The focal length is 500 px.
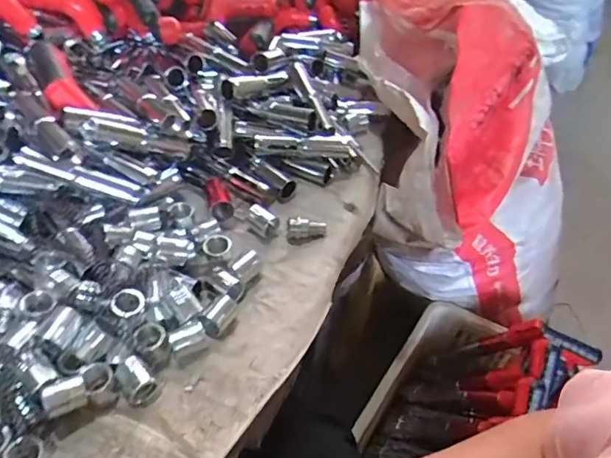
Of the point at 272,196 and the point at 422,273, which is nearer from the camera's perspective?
the point at 272,196

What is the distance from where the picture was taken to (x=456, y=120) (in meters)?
0.677

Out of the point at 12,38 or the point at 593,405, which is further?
the point at 12,38

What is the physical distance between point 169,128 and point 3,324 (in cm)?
28.1

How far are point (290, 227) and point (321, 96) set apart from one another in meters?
0.223

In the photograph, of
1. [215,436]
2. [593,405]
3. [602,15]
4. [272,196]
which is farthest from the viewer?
[602,15]

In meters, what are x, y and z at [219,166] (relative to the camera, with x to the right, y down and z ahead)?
(-0.114, -0.082, 0.654)

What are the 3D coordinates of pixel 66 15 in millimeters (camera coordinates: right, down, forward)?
(-353, -315, 732)

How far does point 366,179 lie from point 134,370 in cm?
37.8

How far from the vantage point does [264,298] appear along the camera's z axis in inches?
21.28

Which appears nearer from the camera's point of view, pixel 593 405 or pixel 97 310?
pixel 593 405

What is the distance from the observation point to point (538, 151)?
0.815m

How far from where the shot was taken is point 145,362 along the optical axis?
457 millimetres

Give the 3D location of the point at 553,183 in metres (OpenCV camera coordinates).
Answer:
(0.418, -0.077, 0.835)

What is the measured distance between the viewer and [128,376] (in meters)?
0.448

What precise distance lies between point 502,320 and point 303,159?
0.590m

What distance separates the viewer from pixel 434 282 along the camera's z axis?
2.824ft

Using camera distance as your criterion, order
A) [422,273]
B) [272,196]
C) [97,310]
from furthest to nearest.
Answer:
[422,273], [272,196], [97,310]

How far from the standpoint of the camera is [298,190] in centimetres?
65.6

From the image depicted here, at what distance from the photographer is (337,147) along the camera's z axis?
664 mm

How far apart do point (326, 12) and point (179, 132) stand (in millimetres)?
491

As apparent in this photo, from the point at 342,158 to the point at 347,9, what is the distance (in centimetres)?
38.1

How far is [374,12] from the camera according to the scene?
2.767 ft
